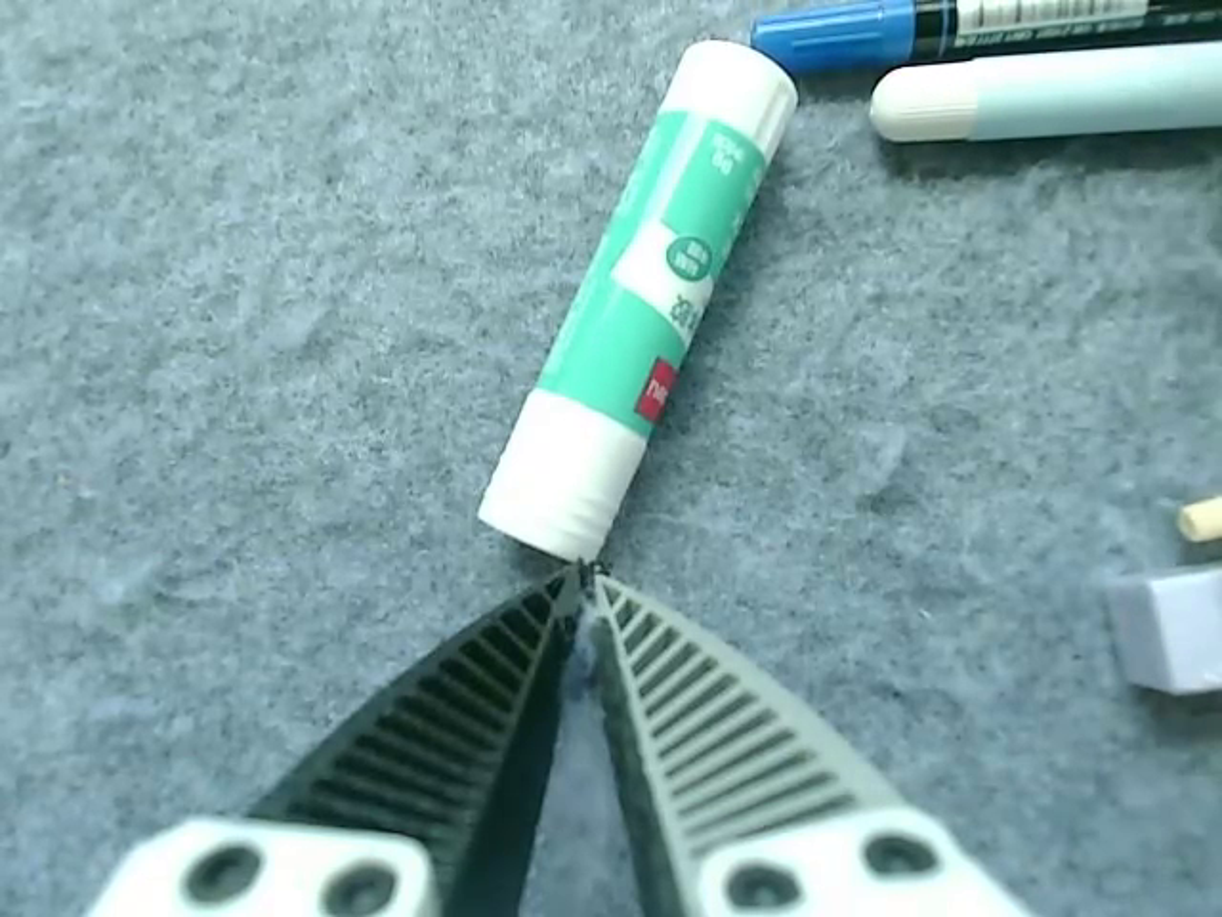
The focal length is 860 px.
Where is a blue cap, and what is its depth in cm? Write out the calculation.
Pixel: (867, 33)
Endpoints: (751, 42), (913, 31)
Size in the image = √((913 − 751)² + (42 − 31)²) = 162 px
Physical size ≈ 2.5 cm
Depth = focal length × physical size / size in the image = 860 × 2.5 / 162 = 13.3 cm
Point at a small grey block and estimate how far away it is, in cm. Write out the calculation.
Pixel: (1165, 612)
Endpoints: (1164, 572), (1164, 690)
Size in the image = 690 − 572 = 118 px
Physical size ≈ 1.6 cm
Depth = focal length × physical size / size in the image = 860 × 1.6 / 118 = 11.7 cm
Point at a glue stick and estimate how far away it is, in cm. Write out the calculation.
Pixel: (575, 449)
Endpoints: (532, 545), (751, 51)
Size in the image = √((751 − 532)² + (545 − 51)²) = 540 px
Physical size ≈ 7.9 cm
Depth = focal length × physical size / size in the image = 860 × 7.9 / 540 = 12.6 cm
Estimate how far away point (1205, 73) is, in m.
0.128
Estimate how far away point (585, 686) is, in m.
0.139
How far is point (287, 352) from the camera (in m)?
0.153
